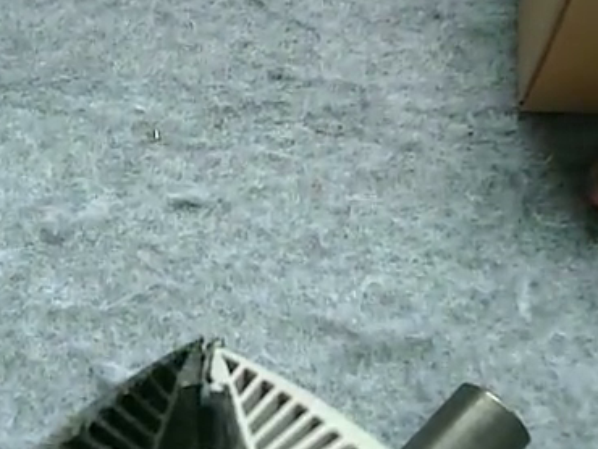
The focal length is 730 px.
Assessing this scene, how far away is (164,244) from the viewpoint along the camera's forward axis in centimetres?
18.7

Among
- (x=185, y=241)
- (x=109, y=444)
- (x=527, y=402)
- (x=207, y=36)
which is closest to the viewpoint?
(x=109, y=444)

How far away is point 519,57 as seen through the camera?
0.201 m

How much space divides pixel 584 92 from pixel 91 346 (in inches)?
5.35

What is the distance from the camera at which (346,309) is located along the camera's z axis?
17.7cm

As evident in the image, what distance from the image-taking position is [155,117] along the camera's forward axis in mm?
205

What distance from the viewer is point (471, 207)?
187 mm

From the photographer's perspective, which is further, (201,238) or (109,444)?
(201,238)

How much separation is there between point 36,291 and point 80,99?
59 mm

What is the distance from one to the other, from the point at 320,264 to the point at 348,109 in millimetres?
46

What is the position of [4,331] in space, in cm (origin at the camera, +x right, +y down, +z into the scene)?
(-7.5, 2.7, 18.0)

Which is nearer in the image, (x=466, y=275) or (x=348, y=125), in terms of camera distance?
(x=466, y=275)

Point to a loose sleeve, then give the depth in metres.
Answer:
(466, 441), 0.147 metres

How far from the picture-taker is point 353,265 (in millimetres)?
182

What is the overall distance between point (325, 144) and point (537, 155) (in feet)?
0.176

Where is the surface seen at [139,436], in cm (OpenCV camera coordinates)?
(-2.3, 3.1, 10.4)

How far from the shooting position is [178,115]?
20.4cm

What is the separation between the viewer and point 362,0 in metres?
0.217
